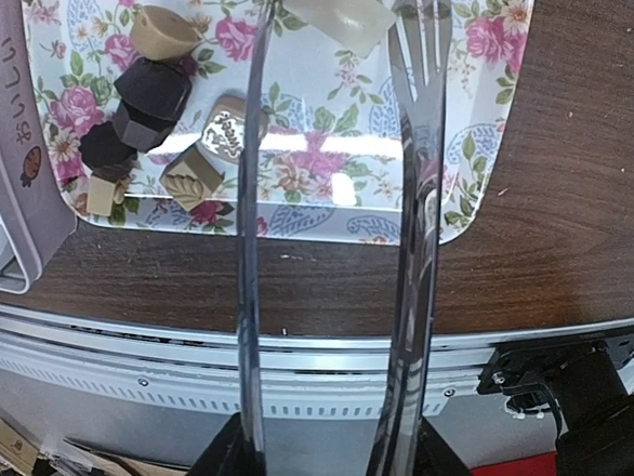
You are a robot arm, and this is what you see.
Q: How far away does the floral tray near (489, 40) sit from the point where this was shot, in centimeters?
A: Around 13cm.
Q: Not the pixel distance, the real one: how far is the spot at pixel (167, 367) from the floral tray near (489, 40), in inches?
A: Around 13in.
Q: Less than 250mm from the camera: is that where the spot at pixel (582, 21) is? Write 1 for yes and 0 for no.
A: 1
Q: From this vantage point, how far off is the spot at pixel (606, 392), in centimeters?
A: Around 22cm.
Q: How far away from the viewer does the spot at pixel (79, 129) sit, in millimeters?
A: Around 154mm.
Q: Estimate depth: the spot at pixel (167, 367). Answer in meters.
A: Around 0.28m.
